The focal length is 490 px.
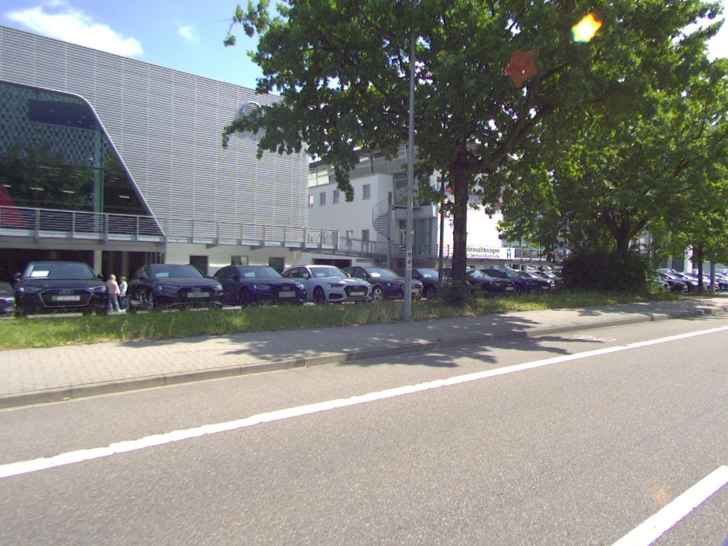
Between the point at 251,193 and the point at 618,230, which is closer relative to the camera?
the point at 618,230

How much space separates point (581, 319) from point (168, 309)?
10.3 m

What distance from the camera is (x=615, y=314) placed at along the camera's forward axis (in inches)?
560

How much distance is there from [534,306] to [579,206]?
9.33 meters

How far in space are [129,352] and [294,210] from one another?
24.9 m

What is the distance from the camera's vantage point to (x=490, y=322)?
11.7 metres

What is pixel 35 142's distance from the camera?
78058 mm

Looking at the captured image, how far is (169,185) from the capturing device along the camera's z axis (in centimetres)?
2725

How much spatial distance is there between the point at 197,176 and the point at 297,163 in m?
6.62

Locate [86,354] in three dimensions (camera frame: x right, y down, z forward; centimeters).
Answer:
(-399, 113, 714)

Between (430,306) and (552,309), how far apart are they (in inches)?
165

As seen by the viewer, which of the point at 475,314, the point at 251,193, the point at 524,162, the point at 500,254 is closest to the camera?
the point at 475,314

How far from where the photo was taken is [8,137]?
76.1 meters

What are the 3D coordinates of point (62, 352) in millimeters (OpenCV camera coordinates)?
(-4393, 1113, 7252)

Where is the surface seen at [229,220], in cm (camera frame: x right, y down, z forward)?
(-805, -302, 2937)

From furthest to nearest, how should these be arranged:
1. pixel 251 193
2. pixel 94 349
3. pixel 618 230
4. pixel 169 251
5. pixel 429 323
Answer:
pixel 251 193 > pixel 169 251 > pixel 618 230 > pixel 429 323 > pixel 94 349

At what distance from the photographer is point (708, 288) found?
27.9 metres

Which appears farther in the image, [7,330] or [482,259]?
[482,259]

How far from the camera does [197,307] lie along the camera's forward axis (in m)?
11.0

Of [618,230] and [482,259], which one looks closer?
[618,230]

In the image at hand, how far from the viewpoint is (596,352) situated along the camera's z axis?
8641 millimetres

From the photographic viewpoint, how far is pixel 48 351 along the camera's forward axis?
23.8 ft

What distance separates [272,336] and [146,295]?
541cm
